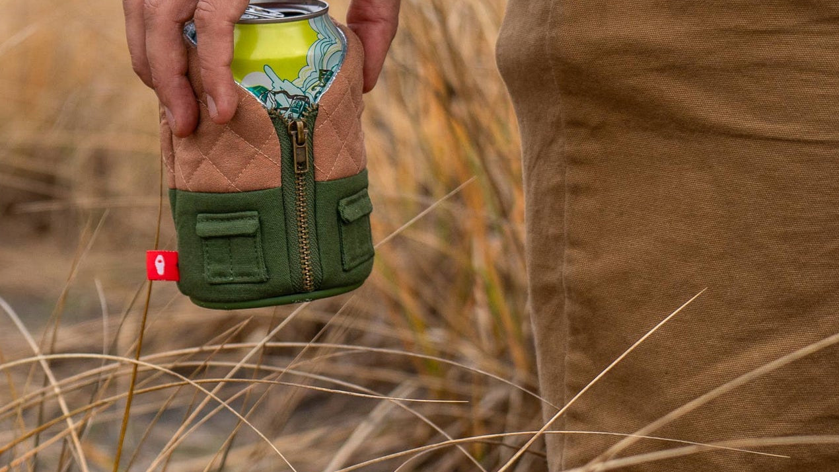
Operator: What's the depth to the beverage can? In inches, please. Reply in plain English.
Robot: The camera is 34.9 in from the beverage can.
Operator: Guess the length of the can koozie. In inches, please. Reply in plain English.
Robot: 5.0 in.
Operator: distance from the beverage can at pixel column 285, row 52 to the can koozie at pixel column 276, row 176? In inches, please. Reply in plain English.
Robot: About 2.0 in, straight-line.
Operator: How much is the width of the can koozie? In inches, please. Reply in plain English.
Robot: Somewhere near 3.4 in.
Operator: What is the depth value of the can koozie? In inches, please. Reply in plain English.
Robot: It's roughly 35.1 in from the lens.
